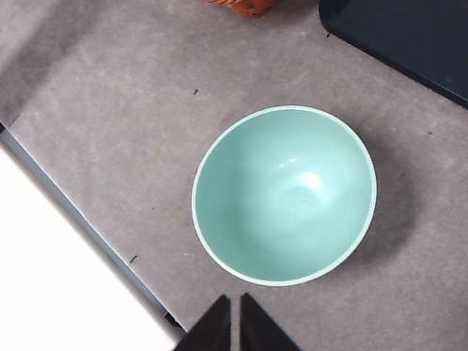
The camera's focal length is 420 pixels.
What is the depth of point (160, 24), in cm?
41.6
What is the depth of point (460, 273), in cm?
27.1
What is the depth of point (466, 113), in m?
0.296
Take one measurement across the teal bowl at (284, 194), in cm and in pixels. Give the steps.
Physical size ≈ 11.6 cm
Endpoints: (284, 107), (284, 284)
Size in the image = 284 − 107 = 177 px
